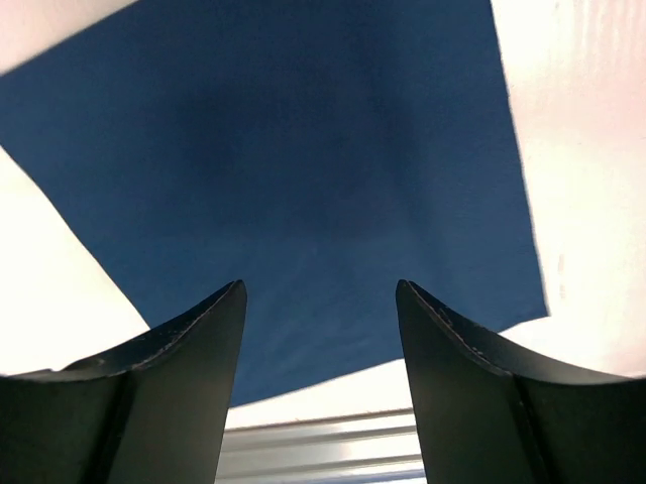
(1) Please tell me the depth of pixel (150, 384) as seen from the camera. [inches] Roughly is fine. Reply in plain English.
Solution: Maybe 3 inches.
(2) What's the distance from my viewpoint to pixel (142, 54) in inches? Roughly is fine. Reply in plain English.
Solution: About 6 inches.
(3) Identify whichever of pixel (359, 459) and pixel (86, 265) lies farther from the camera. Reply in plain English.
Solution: Pixel (359, 459) is the more distant one.
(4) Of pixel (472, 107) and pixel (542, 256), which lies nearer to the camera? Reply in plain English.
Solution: Going with pixel (472, 107).
